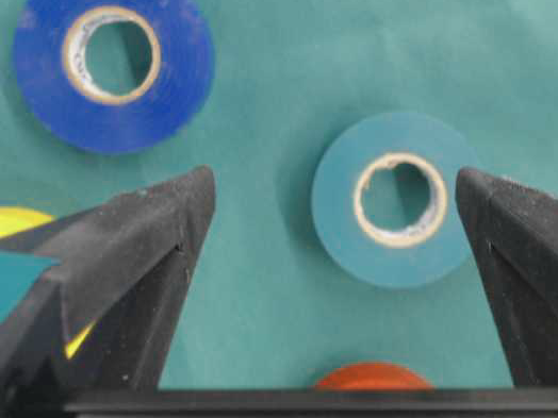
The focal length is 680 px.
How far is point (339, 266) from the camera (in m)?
0.30
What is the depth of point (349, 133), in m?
0.28
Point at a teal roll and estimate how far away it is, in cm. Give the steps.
Location: (410, 256)
Edge pixels: (384, 286), (401, 113)
Size in the image = √((401 − 384)² + (286 − 113)²) = 174 px
Actual size ≈ 7.2 cm
Distance from the camera = focal length × actual size / size in the image = 680 × 7.2 / 174 = 28.1 cm
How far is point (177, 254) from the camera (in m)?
0.14
